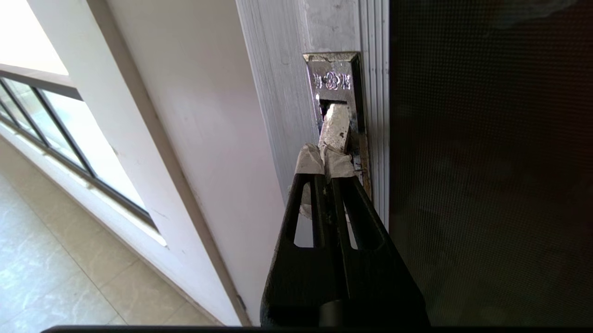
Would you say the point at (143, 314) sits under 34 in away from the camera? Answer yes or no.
No.
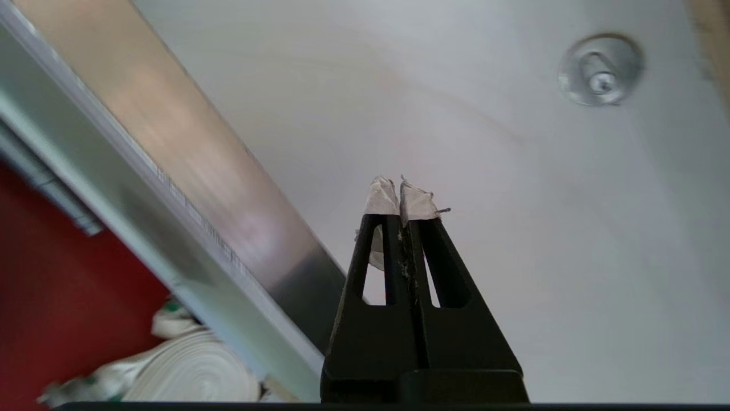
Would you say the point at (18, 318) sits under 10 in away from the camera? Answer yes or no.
No.
